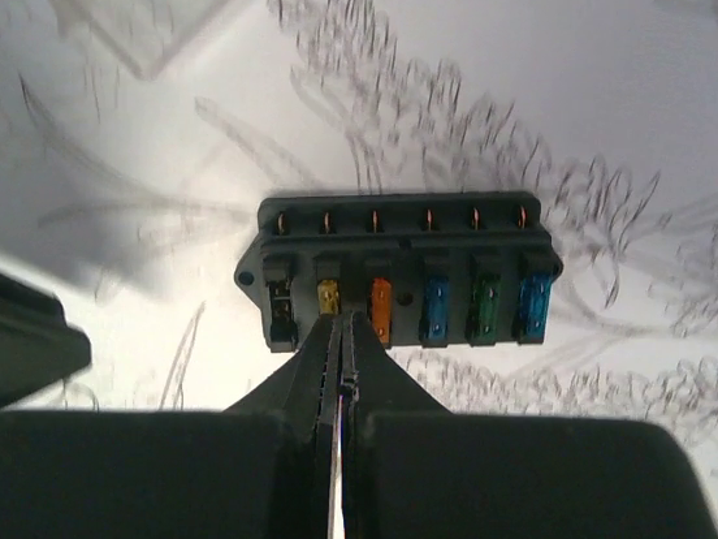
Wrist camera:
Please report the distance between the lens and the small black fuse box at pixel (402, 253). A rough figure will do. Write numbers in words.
six inches
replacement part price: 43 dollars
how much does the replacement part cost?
the replacement part costs 43 dollars.
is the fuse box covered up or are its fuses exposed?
the fuses are exposed, with no cover over them.
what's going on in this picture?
a black fuse box with colourful fuses sits on a white surface with a grey leafy pattern, with a dark gripper reaching in from the bottom.
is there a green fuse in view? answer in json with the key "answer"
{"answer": "yes"}
